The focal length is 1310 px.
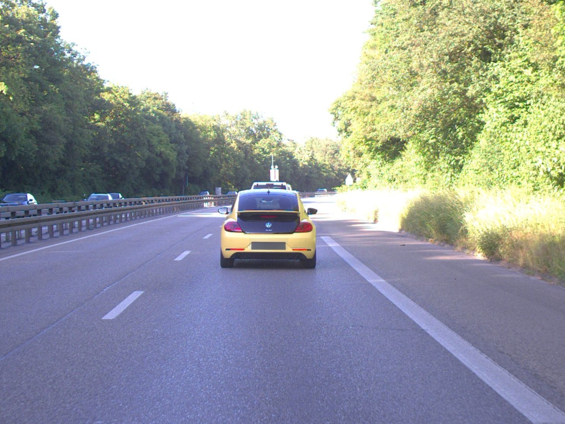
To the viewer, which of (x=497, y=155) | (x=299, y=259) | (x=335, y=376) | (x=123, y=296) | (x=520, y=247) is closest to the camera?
(x=335, y=376)

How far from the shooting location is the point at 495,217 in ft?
93.7

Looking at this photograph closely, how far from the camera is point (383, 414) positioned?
28.6 ft

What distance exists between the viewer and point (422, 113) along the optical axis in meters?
53.7

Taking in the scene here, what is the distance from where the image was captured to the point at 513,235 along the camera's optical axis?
89.2 ft

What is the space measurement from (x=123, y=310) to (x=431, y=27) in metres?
46.5

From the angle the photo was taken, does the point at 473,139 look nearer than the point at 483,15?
No

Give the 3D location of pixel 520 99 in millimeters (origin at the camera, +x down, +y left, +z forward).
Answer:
(-3733, -7935, 43579)

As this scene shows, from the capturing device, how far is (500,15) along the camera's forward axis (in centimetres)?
5150

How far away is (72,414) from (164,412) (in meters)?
0.61

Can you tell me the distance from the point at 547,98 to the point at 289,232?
66.5 ft

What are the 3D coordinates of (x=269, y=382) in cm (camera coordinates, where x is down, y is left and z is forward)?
(132, 10, 1014)

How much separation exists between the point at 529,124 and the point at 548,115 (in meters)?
4.62

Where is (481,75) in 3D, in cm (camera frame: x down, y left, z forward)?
(-540, -793, 5208)

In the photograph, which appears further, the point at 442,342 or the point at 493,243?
the point at 493,243

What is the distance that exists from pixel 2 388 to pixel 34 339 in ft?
10.5

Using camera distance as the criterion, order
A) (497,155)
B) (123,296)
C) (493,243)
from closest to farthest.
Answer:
(123,296) < (493,243) < (497,155)

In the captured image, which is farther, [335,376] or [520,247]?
[520,247]

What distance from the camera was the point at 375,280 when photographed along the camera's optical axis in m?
21.3

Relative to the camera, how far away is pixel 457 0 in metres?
56.4

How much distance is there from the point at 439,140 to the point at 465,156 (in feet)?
33.2

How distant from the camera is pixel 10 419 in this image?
8531 mm

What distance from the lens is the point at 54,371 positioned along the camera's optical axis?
10706 mm
